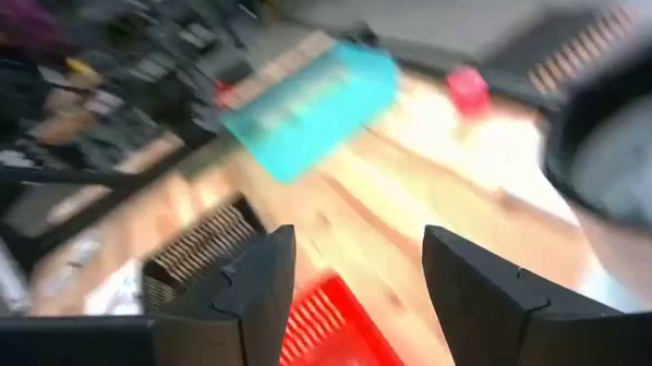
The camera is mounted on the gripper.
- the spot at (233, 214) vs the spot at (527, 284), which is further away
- the spot at (233, 214)
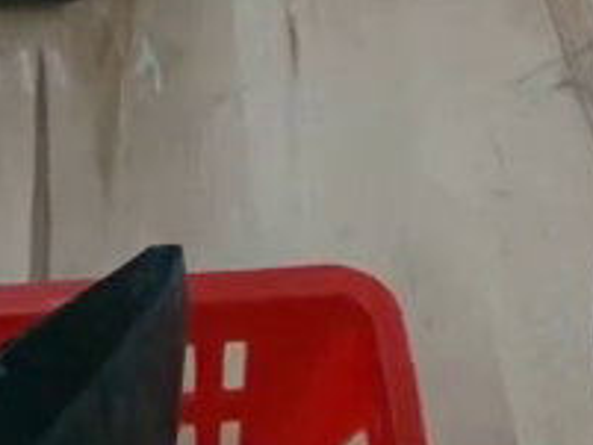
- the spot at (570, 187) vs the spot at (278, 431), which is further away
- the spot at (570, 187)
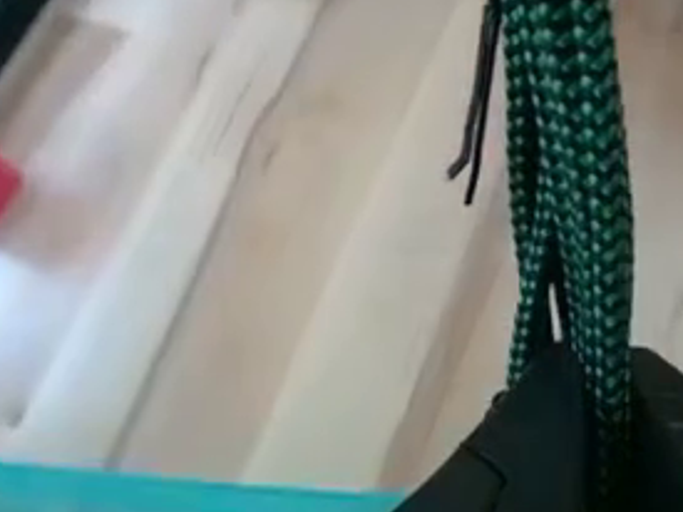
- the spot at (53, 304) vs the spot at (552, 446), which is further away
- the spot at (53, 304)
